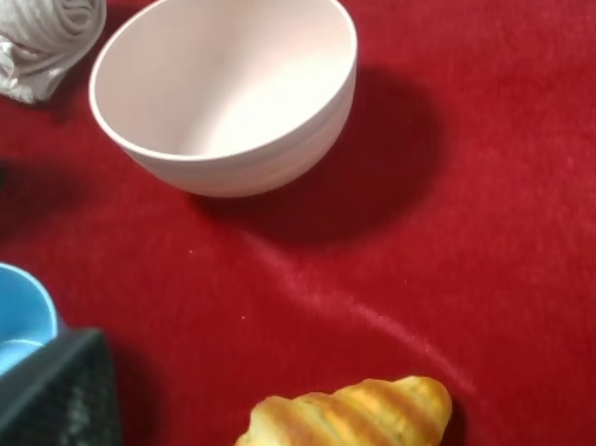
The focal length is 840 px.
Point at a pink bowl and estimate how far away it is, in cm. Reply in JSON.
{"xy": [221, 80], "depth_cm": 54.0}
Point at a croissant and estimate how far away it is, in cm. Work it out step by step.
Position in the image: (336, 441)
Edge pixels: (242, 435), (443, 435)
Size in pixels = 443 - 242 = 201 px
Real size ≈ 8.7 cm
Depth = focal length · real size / size in pixels = 840 · 8.7 / 201 = 36.4 cm
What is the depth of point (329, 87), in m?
0.513
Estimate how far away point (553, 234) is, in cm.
45.8
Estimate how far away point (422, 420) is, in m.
0.369
